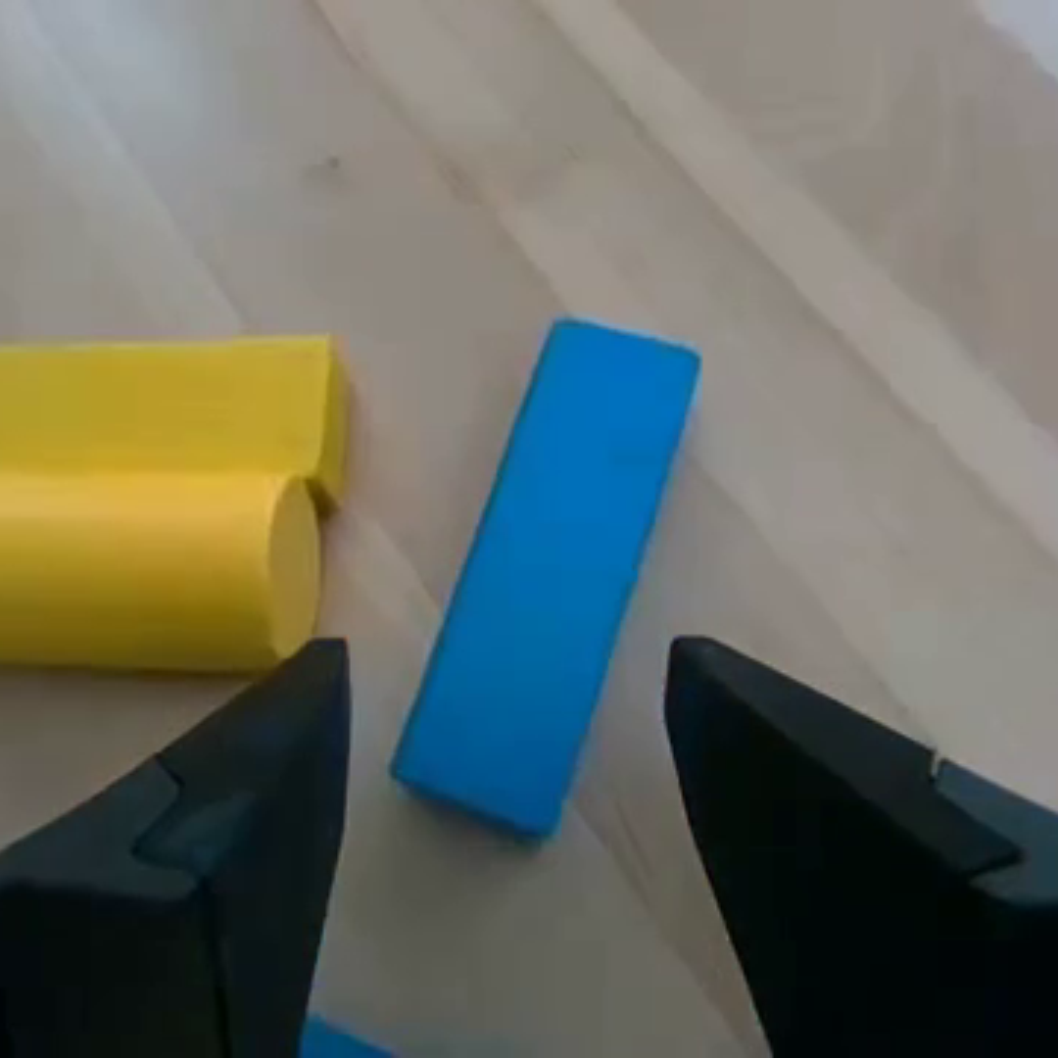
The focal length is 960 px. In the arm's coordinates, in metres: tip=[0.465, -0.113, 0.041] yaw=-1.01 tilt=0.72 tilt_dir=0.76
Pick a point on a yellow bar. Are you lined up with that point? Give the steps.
Yellow bar: pixel (110, 571)
Where the gripper would land if lowered straight down: (526, 728)
Offset right in the picture ≈ -0.058 m
Offset up in the picture ≈ 0.021 m
Picture right, in the arm's axes = (cos(yaw), sin(yaw)) = (cos(-1.01), sin(-1.01)) = (0.532, -0.847)
Picture up, in the arm's axes = (-sin(yaw), cos(yaw)) = (0.847, 0.532)
Move = offset right × picture right + offset up × picture up = -0.058 × (0.532, -0.847) + 0.021 × (0.847, 0.532) = (-0.013, 0.060) m
New position = tip + move = (0.465, -0.113) + (-0.013, 0.060) = (0.452, -0.053) m
Length of the move = √((-0.013)² + 0.060²) = 0.061 m
Lined up (within 0.02 m)? 0.061 ≥ 0.02, so no
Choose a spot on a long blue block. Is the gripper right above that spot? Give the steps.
Long blue block: pixel (548, 577)
Where the gripper would land if lowered straight down: (526, 728)
Offset right in the picture ≈ 0.004 m
Offset up in the picture ≈ 0.021 m
Picture right, in the arm's axes = (cos(yaw), sin(yaw)) = (cos(-1.01), sin(-1.01)) = (0.532, -0.847)
Picture up, in the arm's axes = (-sin(yaw), cos(yaw)) = (0.847, 0.532)
Move = offset right × picture right + offset up × picture up = 0.004 × (0.532, -0.847) + 0.021 × (0.847, 0.532) = (0.020, 0.008) m
New position = tip + move = (0.465, -0.113) + (0.020, 0.008) = (0.485, -0.105) m
Length of the move = √(0.020² + 0.008²) = 0.022 m
Lined up (within 0.02 m)? 0.022 ≥ 0.02, so no
